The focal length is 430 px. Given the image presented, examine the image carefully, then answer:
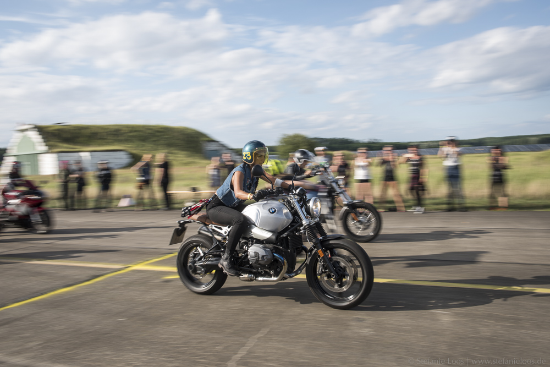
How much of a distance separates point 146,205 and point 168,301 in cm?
1307

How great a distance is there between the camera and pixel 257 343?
3.71 m

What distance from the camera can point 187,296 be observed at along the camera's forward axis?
5.20m

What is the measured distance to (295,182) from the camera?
7.60 metres

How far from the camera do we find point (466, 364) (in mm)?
3158

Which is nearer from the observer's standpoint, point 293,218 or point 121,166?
point 293,218

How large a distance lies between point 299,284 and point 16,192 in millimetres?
9052

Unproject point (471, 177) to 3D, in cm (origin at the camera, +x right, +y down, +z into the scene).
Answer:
(983, -30, 2166)

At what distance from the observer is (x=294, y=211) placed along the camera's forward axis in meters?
4.65

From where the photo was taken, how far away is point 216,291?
525cm

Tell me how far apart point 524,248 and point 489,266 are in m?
1.62

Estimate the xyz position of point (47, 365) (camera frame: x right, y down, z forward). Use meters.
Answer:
(-1.81, 1.44, 3.42)

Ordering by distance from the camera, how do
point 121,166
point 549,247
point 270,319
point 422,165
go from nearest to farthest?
point 270,319, point 549,247, point 422,165, point 121,166

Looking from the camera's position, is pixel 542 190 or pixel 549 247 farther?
pixel 542 190

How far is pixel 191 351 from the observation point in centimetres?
361

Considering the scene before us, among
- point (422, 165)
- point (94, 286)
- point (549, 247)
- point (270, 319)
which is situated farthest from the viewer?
point (422, 165)

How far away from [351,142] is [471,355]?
32.4 meters

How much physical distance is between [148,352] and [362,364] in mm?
1752

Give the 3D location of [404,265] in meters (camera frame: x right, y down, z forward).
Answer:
(1.91, 1.21, 6.37)

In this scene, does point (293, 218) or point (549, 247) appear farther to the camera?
point (549, 247)

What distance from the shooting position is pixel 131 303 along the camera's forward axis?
496 cm

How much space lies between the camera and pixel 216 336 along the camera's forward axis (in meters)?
3.89

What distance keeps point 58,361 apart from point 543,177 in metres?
18.0
